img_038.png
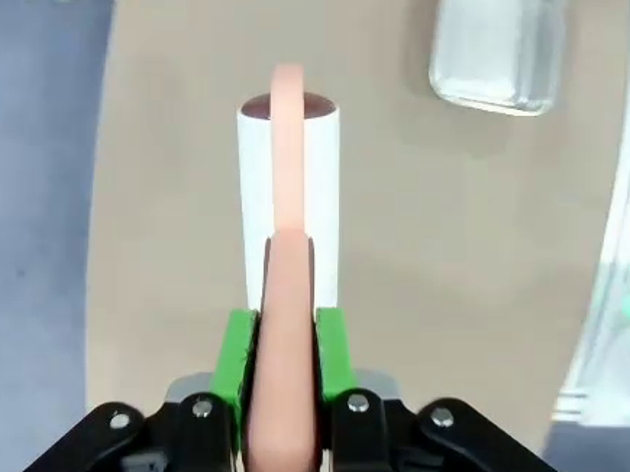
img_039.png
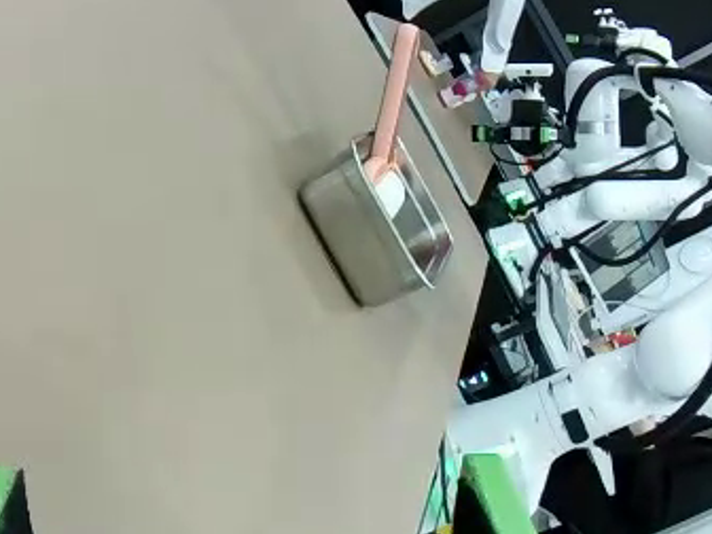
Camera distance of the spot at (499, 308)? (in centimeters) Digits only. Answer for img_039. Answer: 216.0
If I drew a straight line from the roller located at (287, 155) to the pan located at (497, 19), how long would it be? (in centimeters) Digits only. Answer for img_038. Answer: 45.4
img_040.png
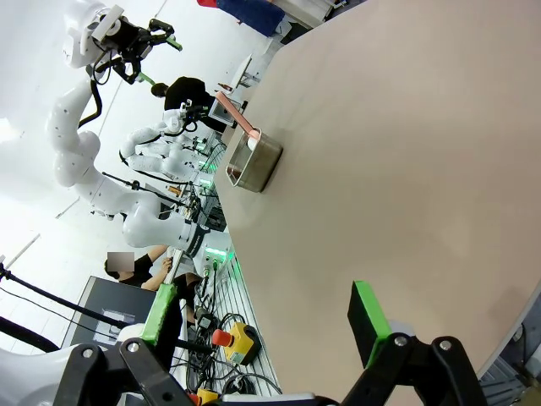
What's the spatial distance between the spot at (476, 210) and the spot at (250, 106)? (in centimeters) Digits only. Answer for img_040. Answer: 104.6
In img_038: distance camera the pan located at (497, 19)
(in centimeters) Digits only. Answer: 52.0
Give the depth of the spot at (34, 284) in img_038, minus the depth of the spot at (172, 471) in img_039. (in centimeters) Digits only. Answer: 119.7
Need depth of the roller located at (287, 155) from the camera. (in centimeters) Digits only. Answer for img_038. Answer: 17.6
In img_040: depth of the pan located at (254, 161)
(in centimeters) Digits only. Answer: 57.9
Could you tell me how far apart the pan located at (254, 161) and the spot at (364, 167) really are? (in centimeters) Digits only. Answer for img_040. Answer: 28.1
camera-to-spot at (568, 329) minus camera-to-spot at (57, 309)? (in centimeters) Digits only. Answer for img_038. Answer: -92.9
